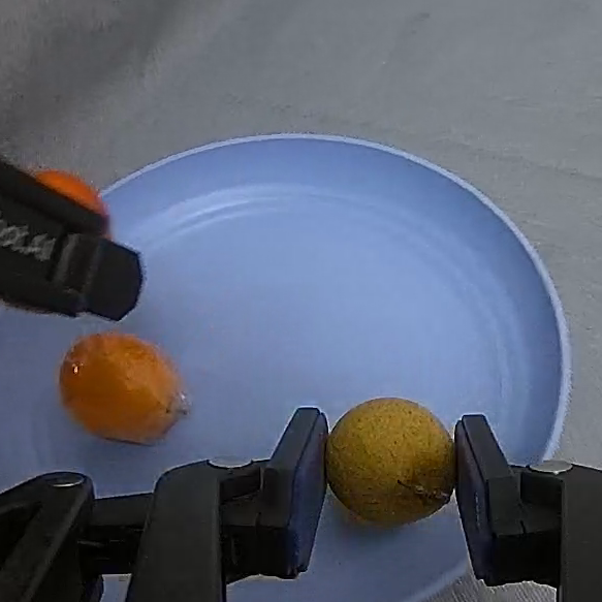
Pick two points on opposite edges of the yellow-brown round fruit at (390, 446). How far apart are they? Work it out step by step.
Physical span ≈ 2.4 cm
Edge pixels: (390, 398), (390, 529)
Span in pixels = 529 - 398 = 131 px
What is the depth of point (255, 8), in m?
0.420
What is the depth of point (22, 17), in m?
0.296
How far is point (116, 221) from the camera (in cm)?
29.1
